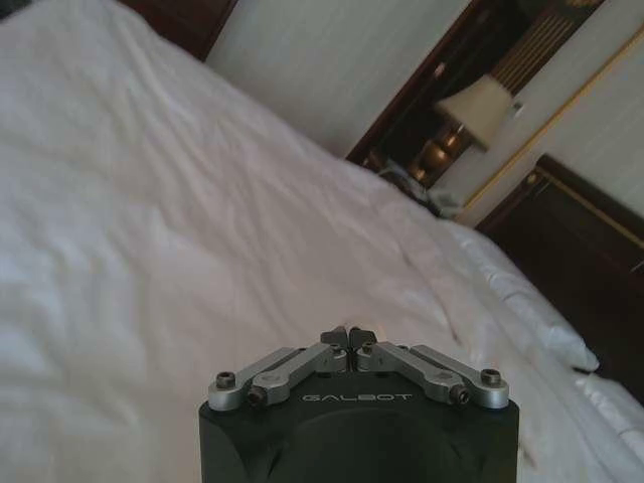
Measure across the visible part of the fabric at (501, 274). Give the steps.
Real size ≈ 84.0 cm
Edge pixels: (453, 222), (590, 370)
Size in pixels = √((590 - 453)² + (370 - 222)²) = 202 px
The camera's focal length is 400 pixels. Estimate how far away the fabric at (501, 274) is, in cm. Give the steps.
Depth = focal length × real size / size in pixels = 400 × 84.0 / 202 = 166.3 cm
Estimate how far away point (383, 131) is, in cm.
362.3
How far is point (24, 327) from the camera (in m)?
0.336
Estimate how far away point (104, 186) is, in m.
0.527
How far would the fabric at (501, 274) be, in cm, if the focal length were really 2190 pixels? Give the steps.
Depth = focal length × real size / size in pixels = 2190 × 84.0 / 202 = 910.7 cm
